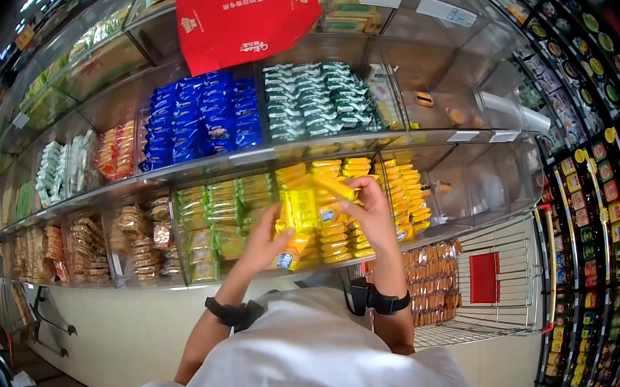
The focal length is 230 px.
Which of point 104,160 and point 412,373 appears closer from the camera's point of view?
point 412,373

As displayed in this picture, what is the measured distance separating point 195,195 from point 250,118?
0.870 feet

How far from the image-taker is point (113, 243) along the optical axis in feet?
2.075

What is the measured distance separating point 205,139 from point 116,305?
1399 mm

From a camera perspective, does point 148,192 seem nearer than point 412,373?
No

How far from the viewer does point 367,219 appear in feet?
1.122

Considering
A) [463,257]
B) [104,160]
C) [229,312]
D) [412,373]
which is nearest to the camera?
[412,373]

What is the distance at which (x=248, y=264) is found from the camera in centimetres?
35.5

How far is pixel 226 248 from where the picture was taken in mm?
596

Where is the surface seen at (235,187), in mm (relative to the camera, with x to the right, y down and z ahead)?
(-203, -19, 613)

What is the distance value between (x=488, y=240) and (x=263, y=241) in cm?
92.9

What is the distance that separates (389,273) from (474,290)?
792mm

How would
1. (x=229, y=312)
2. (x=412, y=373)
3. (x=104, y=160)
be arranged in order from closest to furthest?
(x=412, y=373) → (x=229, y=312) → (x=104, y=160)

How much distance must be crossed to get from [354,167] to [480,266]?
73.4 cm

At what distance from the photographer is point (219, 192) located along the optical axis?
604mm

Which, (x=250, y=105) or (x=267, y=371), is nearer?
(x=267, y=371)

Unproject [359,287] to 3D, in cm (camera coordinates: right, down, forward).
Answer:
(8.3, 15.6, 36.4)

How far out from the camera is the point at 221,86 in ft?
1.645

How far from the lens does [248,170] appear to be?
62.0 cm

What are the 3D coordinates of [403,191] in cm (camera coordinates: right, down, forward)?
(28.5, -0.9, 67.6)

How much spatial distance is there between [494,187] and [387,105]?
60.7 cm

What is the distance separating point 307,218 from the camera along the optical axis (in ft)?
1.285

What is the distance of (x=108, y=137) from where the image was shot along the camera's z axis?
1.718 feet
